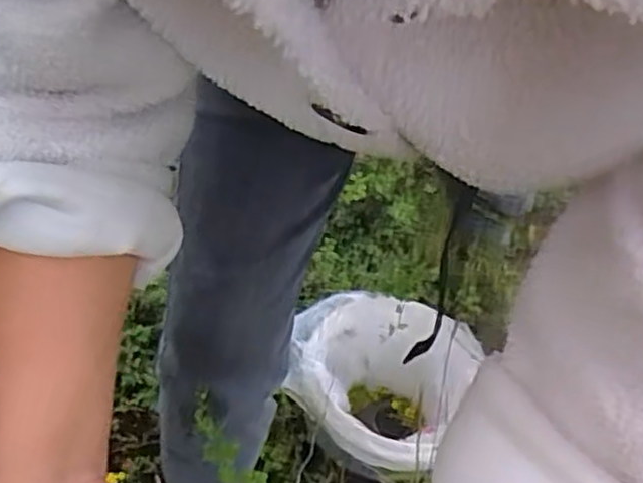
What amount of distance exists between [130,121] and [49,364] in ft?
0.401

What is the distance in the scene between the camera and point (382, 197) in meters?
1.351

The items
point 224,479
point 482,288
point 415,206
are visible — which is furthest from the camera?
point 415,206

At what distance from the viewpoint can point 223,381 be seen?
59.3 cm

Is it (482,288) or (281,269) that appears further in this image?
(482,288)

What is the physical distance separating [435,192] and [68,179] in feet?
2.331

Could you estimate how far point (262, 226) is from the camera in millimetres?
569

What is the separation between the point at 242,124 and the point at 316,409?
1.389 ft

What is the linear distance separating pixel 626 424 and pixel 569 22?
120 millimetres

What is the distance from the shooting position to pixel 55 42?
283mm

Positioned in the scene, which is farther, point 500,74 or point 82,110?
point 82,110

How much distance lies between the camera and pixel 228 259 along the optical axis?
556 mm

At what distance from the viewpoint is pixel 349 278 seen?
128.9cm

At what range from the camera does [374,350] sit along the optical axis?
1.031 m

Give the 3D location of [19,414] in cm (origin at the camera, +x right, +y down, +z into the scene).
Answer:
(-13.6, 7.7, 31.8)

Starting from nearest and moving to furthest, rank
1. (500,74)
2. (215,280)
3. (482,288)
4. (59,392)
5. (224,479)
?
(500,74)
(59,392)
(215,280)
(224,479)
(482,288)

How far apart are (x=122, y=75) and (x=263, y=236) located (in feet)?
0.830

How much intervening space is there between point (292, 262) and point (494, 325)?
415 millimetres

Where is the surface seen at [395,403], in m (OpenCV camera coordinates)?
(0.112, 0.246, 1.092)

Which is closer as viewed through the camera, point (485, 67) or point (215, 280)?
point (485, 67)

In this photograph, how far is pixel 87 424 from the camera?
0.336 meters

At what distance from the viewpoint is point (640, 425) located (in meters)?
0.212

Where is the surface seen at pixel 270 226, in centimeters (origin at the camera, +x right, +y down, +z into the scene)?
(-4.1, -1.2, 57.5)
